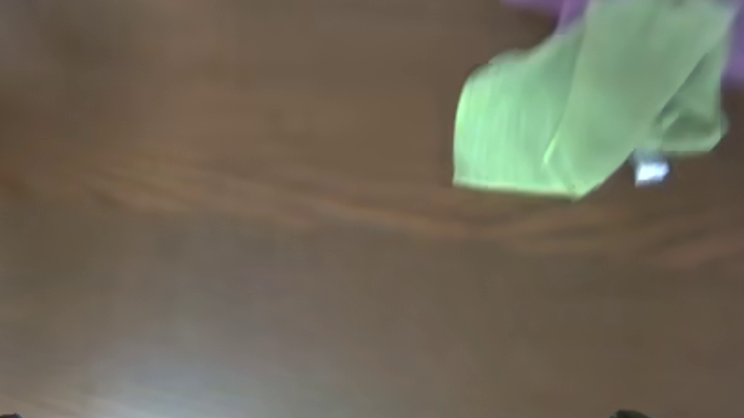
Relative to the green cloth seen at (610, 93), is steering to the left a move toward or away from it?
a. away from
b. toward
a.
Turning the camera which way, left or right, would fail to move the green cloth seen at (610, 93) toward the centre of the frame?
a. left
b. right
a.
